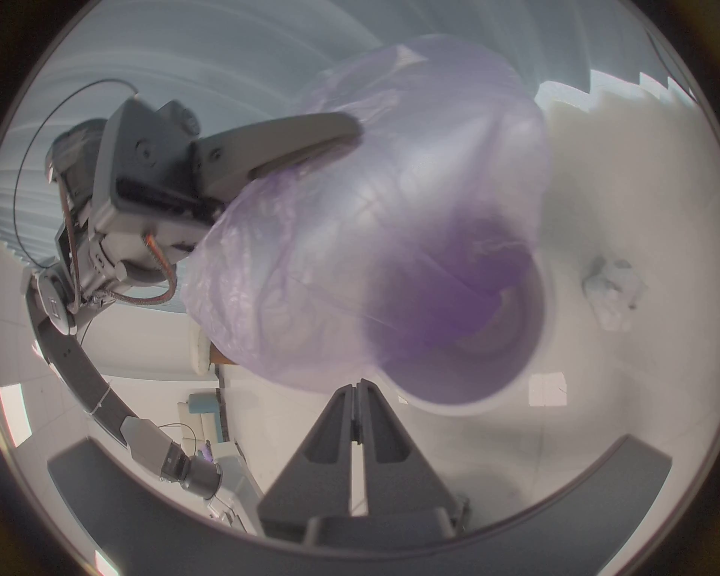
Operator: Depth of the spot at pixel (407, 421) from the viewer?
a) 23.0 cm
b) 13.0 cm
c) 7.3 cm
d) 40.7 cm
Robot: d) 40.7 cm
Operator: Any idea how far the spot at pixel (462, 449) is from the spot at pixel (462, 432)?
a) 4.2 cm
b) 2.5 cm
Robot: a) 4.2 cm
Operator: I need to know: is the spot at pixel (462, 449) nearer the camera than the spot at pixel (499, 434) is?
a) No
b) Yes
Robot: a) No
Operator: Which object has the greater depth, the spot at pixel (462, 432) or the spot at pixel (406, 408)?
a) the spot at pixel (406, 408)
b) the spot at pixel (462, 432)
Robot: a) the spot at pixel (406, 408)
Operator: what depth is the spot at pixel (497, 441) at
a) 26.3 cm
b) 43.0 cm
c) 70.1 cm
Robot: a) 26.3 cm
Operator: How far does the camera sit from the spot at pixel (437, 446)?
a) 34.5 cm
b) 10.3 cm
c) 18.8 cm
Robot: a) 34.5 cm
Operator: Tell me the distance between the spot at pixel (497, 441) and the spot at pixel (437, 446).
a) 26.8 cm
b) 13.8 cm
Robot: b) 13.8 cm
